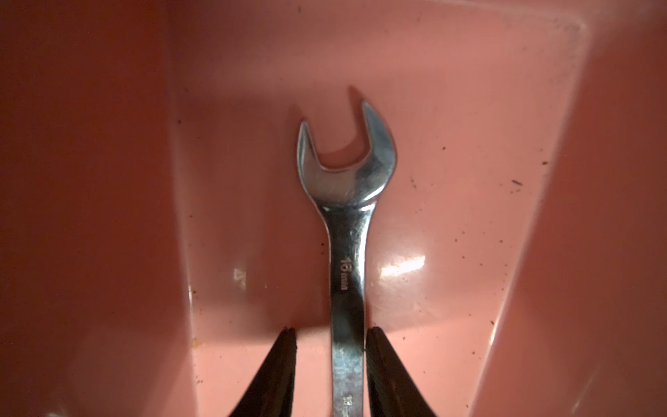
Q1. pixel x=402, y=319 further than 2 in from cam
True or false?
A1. true

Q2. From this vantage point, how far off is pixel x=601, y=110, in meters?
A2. 0.073 m from the camera.

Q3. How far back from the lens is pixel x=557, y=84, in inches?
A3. 3.1 in.

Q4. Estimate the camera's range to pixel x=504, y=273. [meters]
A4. That's 0.095 m.

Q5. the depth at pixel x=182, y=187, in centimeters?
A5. The depth is 8.0 cm.

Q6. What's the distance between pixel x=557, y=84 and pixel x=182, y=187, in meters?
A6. roughly 0.130 m

